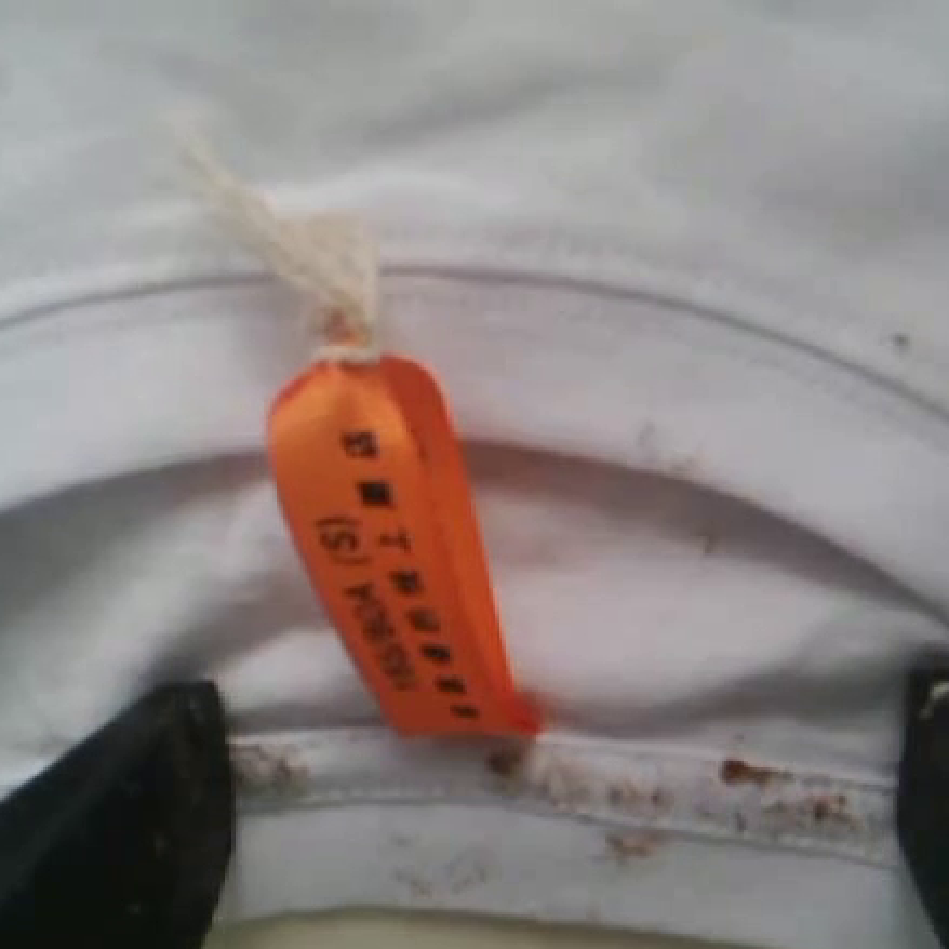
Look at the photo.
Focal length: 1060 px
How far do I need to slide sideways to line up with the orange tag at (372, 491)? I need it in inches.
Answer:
0.7 in to the left.
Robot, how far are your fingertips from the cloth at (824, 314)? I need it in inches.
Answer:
Approx. 2.2 in.
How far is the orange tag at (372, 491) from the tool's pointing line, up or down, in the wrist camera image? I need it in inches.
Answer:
1.4 in up.
